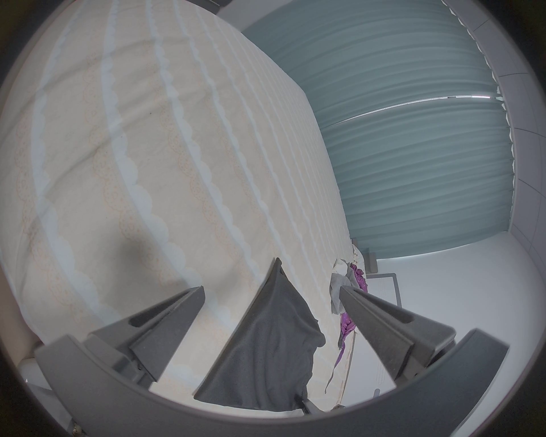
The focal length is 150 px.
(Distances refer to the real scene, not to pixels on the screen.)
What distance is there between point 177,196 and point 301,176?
361 mm

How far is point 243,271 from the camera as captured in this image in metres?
0.183

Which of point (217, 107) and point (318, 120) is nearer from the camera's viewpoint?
point (217, 107)

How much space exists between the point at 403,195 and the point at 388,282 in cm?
93.0

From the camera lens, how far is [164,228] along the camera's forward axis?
4.45 inches

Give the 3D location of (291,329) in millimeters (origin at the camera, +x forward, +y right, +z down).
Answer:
(228, 35, 201)

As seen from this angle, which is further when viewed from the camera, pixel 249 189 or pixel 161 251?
pixel 249 189

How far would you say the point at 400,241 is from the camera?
4.645 feet

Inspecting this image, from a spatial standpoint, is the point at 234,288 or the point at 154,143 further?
the point at 234,288

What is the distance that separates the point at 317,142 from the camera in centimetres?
83.5

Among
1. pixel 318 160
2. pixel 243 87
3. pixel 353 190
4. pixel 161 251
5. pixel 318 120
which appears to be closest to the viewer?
pixel 161 251

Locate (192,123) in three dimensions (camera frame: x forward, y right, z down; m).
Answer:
(0.147, -0.098, -0.116)

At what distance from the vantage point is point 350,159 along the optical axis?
132.8 cm

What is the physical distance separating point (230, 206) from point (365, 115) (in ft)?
5.246

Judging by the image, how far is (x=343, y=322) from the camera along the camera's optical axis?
618 millimetres

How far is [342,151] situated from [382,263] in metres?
1.436

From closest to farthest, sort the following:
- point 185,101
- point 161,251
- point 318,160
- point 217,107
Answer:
point 161,251 → point 185,101 → point 217,107 → point 318,160

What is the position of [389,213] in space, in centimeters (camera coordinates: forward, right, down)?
(136.8, 128.4, -6.2)

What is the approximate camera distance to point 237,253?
0.592 ft

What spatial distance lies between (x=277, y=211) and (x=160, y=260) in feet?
0.685

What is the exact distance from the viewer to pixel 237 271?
175mm

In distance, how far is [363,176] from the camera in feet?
4.414

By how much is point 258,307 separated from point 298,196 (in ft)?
0.918
